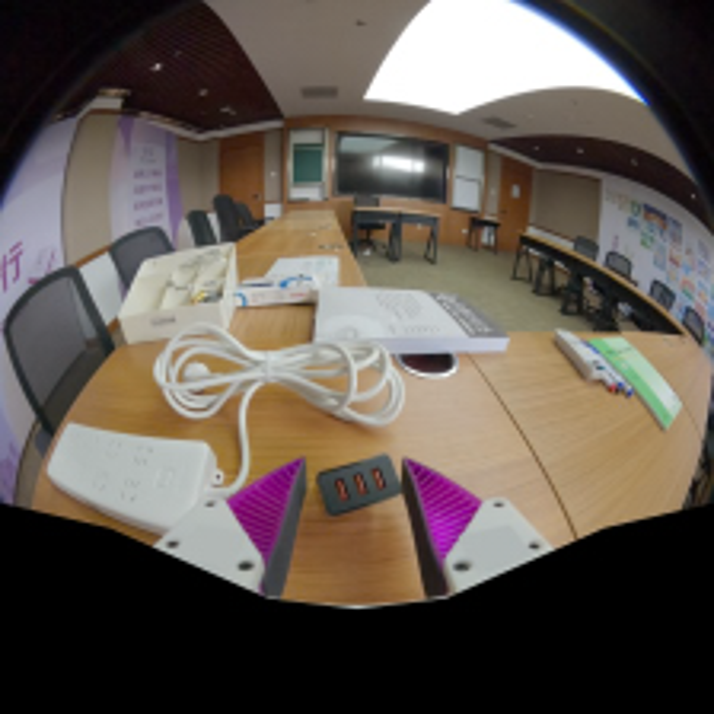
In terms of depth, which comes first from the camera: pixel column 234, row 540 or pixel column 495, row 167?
Pixel column 234, row 540 is nearer.
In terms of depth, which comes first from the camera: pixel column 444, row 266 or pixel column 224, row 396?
Pixel column 224, row 396 is nearer.
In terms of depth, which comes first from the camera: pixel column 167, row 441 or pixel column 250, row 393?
Pixel column 167, row 441 is nearer.
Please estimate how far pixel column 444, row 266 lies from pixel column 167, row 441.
Roughly 415.8 cm in a straight line.
